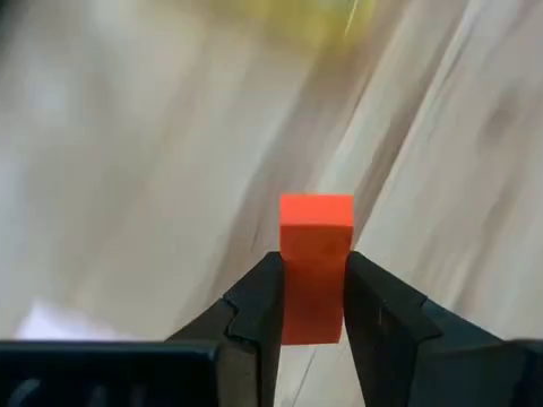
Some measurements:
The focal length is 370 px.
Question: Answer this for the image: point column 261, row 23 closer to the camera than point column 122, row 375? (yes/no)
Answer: no

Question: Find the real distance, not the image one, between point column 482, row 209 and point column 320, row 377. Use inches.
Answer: 6.8 inches

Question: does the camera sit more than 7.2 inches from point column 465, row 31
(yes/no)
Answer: yes

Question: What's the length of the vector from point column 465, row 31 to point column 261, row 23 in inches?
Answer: 6.5 inches

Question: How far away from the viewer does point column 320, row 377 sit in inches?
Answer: 9.7 inches

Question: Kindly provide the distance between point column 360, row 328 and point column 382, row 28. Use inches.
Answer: 10.3 inches

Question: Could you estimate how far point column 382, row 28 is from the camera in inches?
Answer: 10.9 inches

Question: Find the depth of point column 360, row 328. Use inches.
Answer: 3.3 inches

